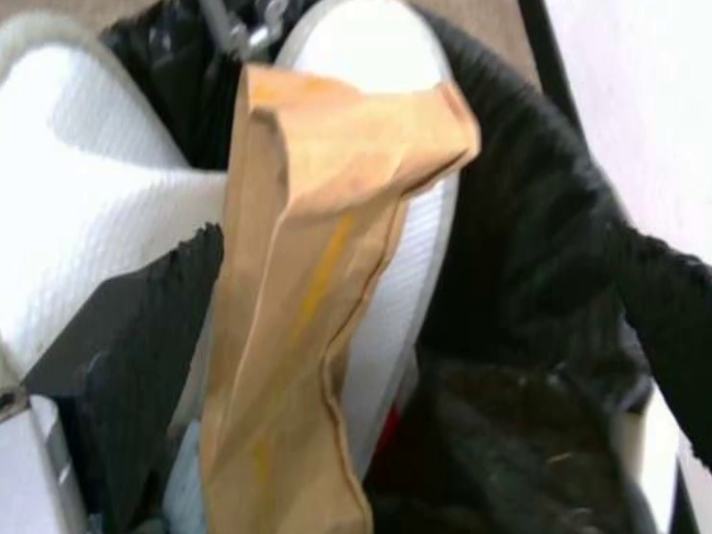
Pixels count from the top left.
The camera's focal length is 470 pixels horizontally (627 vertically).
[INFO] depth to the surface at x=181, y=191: 0.168 meters.
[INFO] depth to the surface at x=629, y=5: 0.715 meters.
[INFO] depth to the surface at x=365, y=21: 0.215 meters.
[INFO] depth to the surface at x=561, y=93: 0.837 meters.
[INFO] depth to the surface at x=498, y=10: 0.861 meters.
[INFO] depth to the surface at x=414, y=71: 0.214 meters.
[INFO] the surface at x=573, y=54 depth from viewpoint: 0.813 meters.
